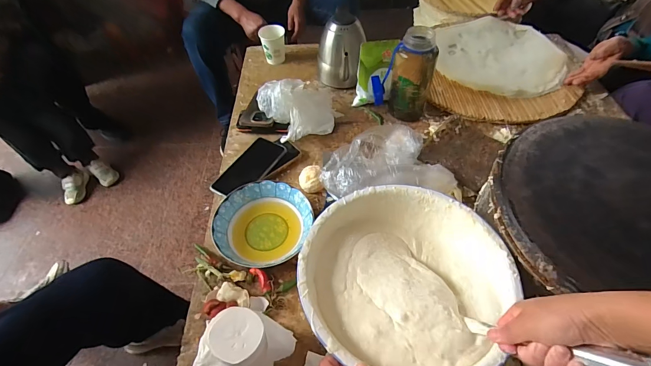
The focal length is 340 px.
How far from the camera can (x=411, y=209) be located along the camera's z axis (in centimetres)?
56.4

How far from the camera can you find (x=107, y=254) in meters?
1.106

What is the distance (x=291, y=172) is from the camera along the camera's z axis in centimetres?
71.1

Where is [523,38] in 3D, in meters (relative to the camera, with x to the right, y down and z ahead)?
(0.552, -0.404, 0.935)

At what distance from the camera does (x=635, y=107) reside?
0.760 meters

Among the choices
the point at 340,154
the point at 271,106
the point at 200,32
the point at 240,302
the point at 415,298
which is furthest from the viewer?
the point at 200,32

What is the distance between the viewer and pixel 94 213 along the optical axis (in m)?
1.228

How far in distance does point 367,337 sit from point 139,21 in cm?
206.8

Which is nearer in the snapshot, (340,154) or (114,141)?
(340,154)

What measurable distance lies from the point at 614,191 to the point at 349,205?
0.368m

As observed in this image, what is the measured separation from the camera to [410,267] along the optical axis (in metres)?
0.503

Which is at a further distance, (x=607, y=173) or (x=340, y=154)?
(x=340, y=154)

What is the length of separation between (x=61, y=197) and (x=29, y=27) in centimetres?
62.9

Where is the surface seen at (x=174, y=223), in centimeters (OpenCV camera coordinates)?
(-53.2, 14.3, 118.4)

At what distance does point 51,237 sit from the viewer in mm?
1172

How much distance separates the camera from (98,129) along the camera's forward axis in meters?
1.401

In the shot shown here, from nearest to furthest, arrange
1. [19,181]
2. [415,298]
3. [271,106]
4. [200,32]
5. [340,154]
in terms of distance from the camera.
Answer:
[415,298] → [340,154] → [271,106] → [200,32] → [19,181]

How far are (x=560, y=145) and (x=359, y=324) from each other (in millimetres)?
418

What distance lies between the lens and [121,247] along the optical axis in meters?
1.125

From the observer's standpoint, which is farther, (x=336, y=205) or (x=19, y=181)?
(x=19, y=181)

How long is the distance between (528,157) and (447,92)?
1.174ft

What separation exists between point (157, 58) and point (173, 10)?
267mm

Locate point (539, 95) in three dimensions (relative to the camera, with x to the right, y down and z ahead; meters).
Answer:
(0.511, -0.209, 0.801)
